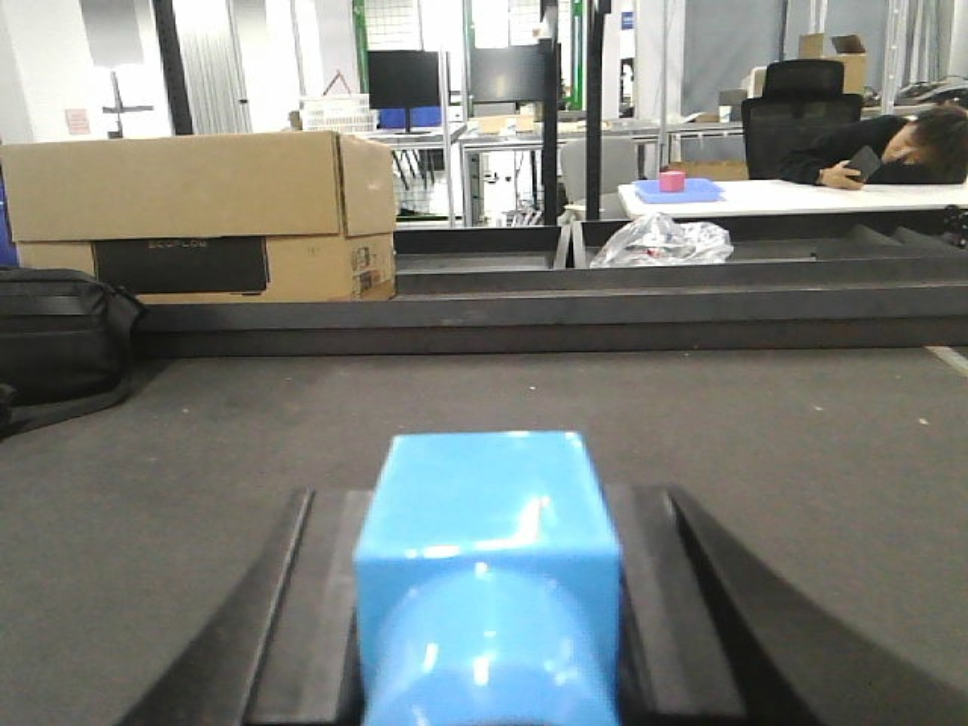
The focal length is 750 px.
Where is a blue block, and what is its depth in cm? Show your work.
Pixel: (489, 552)
Opposite edges: (357, 578), (619, 578)
Size in the image = 619 - 357 = 262 px
Actual size: about 2.8 cm
Depth = focal length * actual size / size in the image = 750 * 2.8 / 262 = 8.0 cm
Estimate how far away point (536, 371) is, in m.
0.902
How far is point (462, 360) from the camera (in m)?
0.951
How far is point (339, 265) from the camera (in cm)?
97.6
